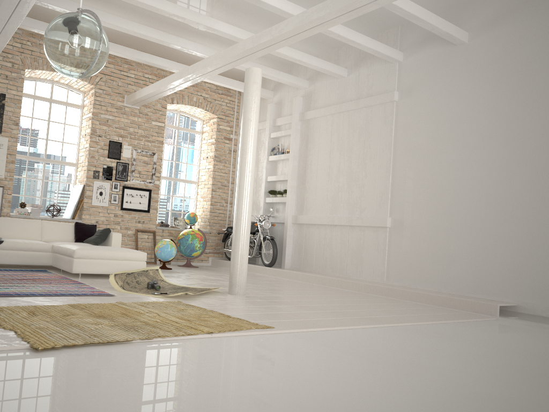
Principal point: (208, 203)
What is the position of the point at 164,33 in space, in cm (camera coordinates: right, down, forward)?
(-78, -300, 844)

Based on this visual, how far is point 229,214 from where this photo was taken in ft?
39.9

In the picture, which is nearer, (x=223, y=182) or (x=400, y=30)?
(x=400, y=30)

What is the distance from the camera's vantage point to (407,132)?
8.25 m

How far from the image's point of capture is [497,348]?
427 centimetres

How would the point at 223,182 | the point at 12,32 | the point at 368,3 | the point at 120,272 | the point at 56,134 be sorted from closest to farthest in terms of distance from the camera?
the point at 368,3, the point at 120,272, the point at 12,32, the point at 56,134, the point at 223,182

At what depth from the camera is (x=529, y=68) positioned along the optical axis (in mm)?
6727

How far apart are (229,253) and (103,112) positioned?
442cm

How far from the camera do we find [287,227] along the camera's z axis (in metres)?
10.3

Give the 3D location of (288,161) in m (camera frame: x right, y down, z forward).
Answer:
(1.78, -0.93, 10.68)

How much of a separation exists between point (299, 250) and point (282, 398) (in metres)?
7.80

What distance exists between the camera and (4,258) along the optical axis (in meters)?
7.23

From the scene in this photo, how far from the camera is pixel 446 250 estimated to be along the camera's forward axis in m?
7.45

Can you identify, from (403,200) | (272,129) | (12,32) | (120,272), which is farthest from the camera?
(272,129)

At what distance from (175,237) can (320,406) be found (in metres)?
9.00

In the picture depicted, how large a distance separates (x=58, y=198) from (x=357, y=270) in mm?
6399

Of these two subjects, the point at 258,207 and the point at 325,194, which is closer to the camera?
the point at 325,194

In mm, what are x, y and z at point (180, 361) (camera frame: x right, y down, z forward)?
(-177, 990, 2991)

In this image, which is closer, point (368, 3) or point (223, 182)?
point (368, 3)

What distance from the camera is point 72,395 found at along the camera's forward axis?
2.26 m

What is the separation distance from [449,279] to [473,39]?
374 cm

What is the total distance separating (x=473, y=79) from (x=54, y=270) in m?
7.19

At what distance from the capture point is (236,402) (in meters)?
2.35
